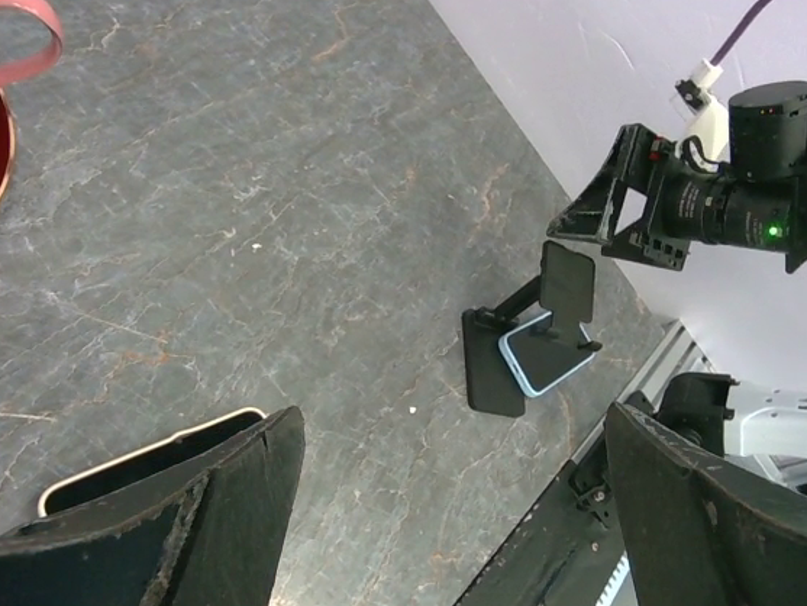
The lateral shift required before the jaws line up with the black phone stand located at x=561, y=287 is 9.8 centimetres to the right.
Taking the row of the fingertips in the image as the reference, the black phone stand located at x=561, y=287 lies above it.
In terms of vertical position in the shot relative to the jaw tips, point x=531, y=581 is further down.
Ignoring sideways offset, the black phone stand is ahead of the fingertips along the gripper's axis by 29.5 centimetres.
